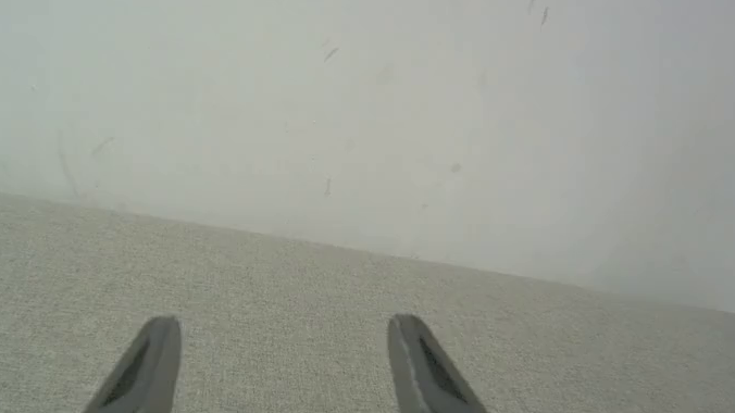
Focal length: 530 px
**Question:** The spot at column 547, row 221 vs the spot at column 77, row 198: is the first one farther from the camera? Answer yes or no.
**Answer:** yes

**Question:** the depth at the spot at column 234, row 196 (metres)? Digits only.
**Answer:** 0.557

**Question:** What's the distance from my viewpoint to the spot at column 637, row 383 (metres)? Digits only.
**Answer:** 0.349

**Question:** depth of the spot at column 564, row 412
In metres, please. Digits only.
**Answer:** 0.297

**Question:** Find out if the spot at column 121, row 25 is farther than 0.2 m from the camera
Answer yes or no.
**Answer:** yes

